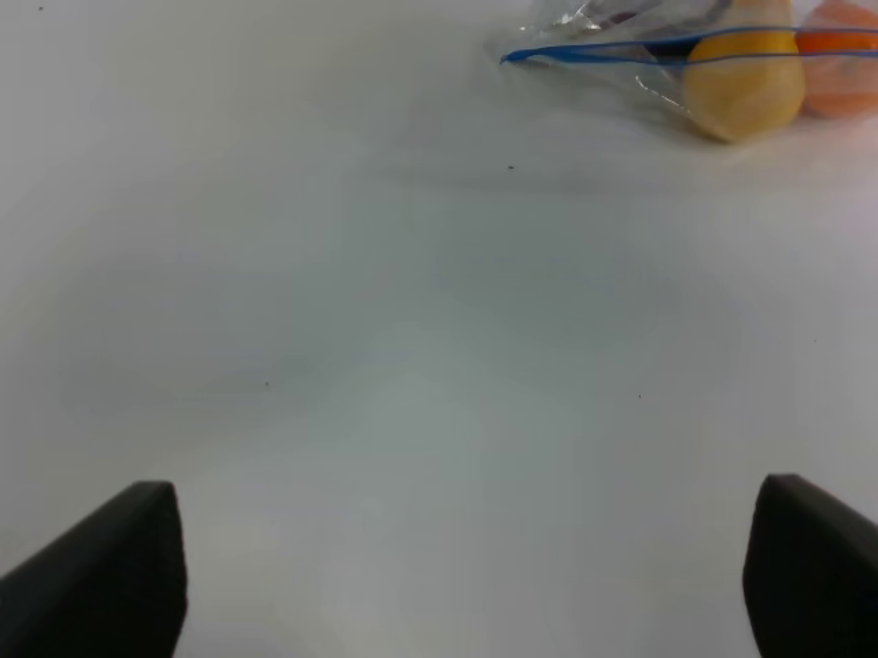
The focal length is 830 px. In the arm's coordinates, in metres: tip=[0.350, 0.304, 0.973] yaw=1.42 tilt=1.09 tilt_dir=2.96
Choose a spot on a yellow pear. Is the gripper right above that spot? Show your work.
Yellow pear: at (738, 99)
Spot straight below the gripper: below the image
Gap right in the image: about 0.166 m
Gap up in the image: about 0.327 m
Image right, in the arm's axes = (cos(yaw), sin(yaw)) = (cos(1.42), sin(1.42)) = (0.150, 0.989)
Image up, in the arm's axes = (-sin(yaw), cos(yaw)) = (-0.989, 0.150)
Move = gap right * image right + gap up * image up = 0.166 * (0.150, 0.989) + 0.327 * (-0.989, 0.150) = (-0.299, 0.213) m
Goal = tip + move = (0.350, 0.304) + (-0.299, 0.213) = (0.051, 0.517) m
Distance to move = sqrt((-0.299)^2 + 0.213^2) = 0.367 m
Lined up (within 0.02 m)? 0.367 >= 0.02, so no
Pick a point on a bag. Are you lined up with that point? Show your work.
Bag: at (738, 65)
Spot straight below the gripper: below the image
Gap right in the image: about 0.159 m
Gap up in the image: about 0.330 m
Image right, in the arm's axes = (cos(yaw), sin(yaw)) = (cos(1.42), sin(1.42)) = (0.150, 0.989)
Image up, in the arm's axes = (-sin(yaw), cos(yaw)) = (-0.989, 0.150)
Move = gap right * image right + gap up * image up = 0.159 * (0.150, 0.989) + 0.330 * (-0.989, 0.150) = (-0.303, 0.207) m
Goal = tip + move = (0.350, 0.304) + (-0.303, 0.207) = (0.047, 0.511) m
Distance to move = sqrt((-0.303)^2 + 0.207^2) = 0.367 m
Lined up (within 0.02 m)? 0.367 >= 0.02, so no
